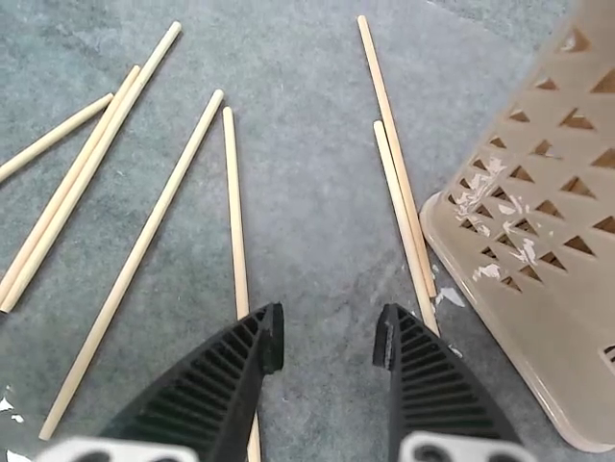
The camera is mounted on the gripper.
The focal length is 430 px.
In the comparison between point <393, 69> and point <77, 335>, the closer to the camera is point <77, 335>.
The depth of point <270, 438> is 191 millimetres.
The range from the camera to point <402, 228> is 233 millimetres.
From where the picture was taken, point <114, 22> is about 264 millimetres away.
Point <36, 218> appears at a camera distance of 215 millimetres.
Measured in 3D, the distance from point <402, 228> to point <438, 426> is 158 millimetres.
